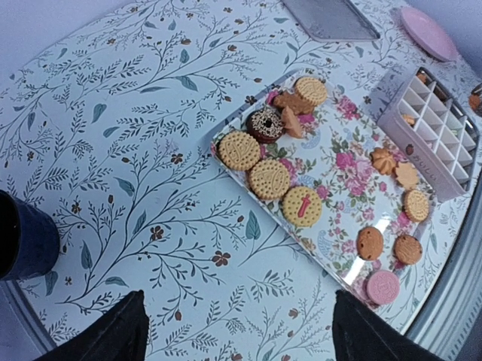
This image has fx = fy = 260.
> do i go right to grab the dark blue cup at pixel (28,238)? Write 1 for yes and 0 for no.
0
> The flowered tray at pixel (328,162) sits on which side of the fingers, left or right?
right
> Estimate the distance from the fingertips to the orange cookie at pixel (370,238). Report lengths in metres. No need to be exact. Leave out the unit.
0.25
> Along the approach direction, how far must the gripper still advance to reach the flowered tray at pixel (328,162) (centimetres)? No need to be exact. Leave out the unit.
24
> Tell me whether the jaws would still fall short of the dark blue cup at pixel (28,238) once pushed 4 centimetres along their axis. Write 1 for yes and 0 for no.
1
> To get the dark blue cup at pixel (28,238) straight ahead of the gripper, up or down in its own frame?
down
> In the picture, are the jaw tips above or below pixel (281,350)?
above
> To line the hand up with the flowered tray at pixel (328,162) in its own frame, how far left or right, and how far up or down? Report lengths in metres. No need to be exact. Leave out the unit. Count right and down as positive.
[0.12, 0.03]
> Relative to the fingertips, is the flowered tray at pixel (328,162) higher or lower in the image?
higher
